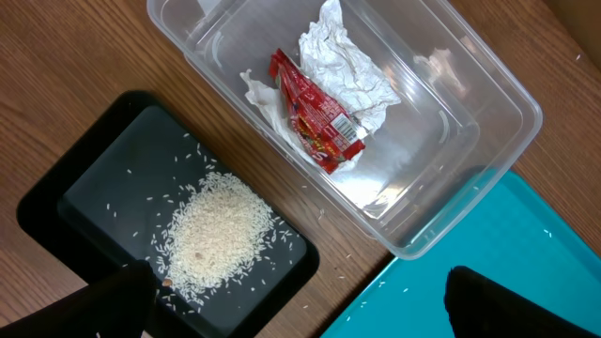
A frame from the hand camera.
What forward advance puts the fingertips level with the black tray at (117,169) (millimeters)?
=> Approx. 234 millimeters.
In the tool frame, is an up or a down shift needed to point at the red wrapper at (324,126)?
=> Down.
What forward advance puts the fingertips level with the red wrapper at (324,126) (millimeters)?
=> Approx. 232 millimeters.
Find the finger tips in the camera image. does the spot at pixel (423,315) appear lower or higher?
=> Lower.
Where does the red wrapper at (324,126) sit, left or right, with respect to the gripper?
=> Right.
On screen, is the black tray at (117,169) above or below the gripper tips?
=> Above.
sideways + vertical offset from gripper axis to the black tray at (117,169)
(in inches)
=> 8.1 inches left / 3.0 inches down.
